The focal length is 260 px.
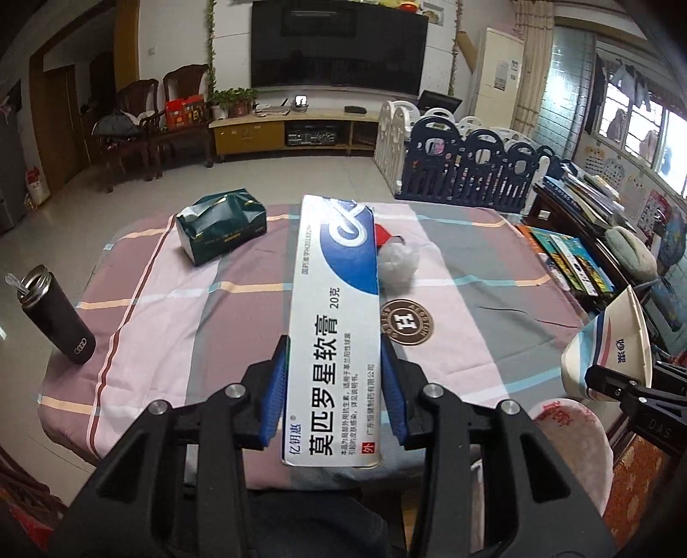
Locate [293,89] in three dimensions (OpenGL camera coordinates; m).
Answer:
(-0.369, 1.761, -2.028)

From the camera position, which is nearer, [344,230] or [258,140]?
[344,230]

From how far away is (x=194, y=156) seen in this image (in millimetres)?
2238

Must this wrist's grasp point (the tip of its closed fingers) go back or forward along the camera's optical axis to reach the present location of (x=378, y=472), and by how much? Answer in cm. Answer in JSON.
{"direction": "forward", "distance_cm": 8.3}

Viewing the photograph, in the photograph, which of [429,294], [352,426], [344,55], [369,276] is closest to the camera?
[352,426]

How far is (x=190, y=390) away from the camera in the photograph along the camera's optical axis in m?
0.260

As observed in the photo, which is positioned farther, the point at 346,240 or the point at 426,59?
the point at 426,59

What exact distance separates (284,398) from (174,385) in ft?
0.839

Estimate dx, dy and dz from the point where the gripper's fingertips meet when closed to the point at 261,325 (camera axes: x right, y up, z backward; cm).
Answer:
(-9.5, -3.2, -21.1)

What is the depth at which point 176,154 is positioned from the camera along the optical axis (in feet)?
7.137

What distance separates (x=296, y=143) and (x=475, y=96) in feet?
6.317

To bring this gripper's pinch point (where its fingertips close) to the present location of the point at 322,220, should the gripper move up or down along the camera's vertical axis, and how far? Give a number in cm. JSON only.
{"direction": "up", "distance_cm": 6.3}

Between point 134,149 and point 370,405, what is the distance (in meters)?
2.679

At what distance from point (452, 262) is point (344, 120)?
2061mm

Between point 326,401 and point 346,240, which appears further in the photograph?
point 346,240

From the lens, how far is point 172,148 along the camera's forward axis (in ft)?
6.929

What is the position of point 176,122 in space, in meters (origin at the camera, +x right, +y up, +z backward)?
(-1.338, 1.311, -1.686)

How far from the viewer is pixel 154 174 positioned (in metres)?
1.932

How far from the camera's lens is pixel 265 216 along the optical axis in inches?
18.58

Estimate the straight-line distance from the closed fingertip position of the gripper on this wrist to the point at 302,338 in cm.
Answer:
2.9

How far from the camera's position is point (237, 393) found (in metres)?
0.074

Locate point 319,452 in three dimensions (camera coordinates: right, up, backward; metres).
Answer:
(-0.005, -0.068, -0.086)

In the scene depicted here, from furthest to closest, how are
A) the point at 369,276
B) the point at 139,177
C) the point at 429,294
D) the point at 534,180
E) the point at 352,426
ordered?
the point at 139,177
the point at 534,180
the point at 429,294
the point at 369,276
the point at 352,426

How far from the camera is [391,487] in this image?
21.6 centimetres

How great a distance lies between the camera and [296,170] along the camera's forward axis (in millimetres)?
1937

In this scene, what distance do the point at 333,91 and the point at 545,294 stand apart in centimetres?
253.3

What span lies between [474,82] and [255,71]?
2234 mm
